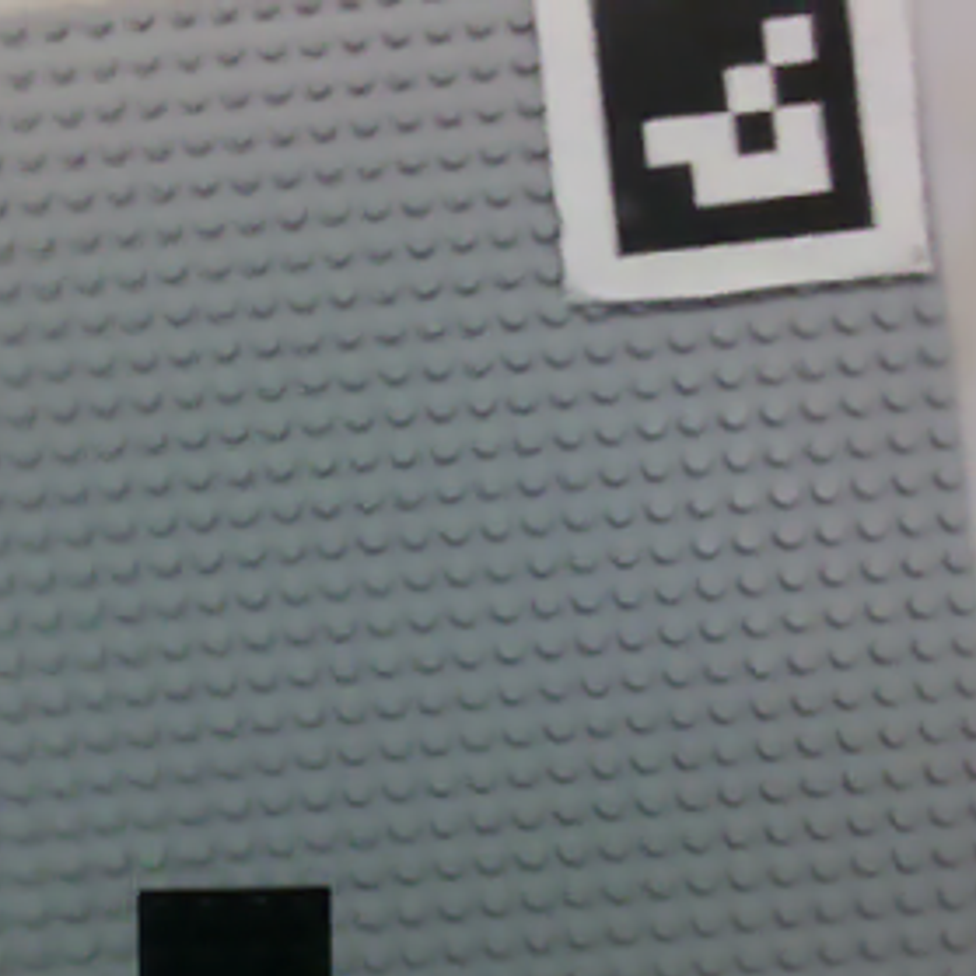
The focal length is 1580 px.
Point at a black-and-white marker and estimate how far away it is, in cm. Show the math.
Position in the image: (729, 103)
Edges: (554, 155), (913, 123)
Size in pixels = sqrt((913 - 554)^2 + (155 - 123)^2) = 360 px
Physical size: about 7.0 cm
Depth = focal length * physical size / size in pixels = 1580 * 7.0 / 360 = 30.7 cm
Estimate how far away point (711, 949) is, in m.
0.305
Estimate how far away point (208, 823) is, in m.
0.301
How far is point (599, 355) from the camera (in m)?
0.305
